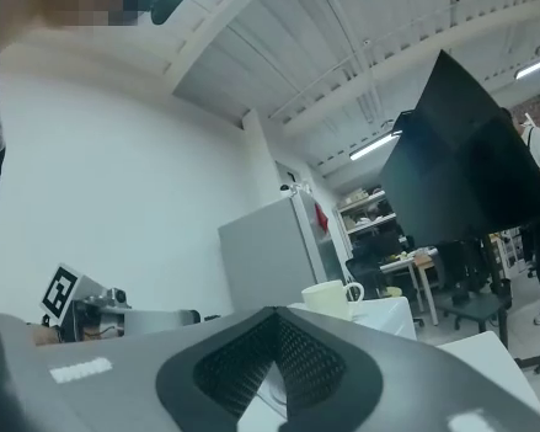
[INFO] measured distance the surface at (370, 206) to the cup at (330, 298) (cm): 368.1
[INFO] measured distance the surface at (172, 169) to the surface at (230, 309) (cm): 100.5
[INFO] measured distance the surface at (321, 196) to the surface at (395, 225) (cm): 166.8
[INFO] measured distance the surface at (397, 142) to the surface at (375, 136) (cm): 264.3
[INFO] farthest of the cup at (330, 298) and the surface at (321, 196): surface at (321, 196)
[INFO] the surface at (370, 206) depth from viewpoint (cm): 344.6
